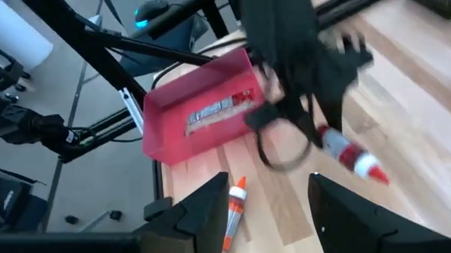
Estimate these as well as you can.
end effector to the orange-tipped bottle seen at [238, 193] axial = 25.0 centimetres
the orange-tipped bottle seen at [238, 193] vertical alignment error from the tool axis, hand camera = 16.4 centimetres down
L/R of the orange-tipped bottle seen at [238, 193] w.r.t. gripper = Left
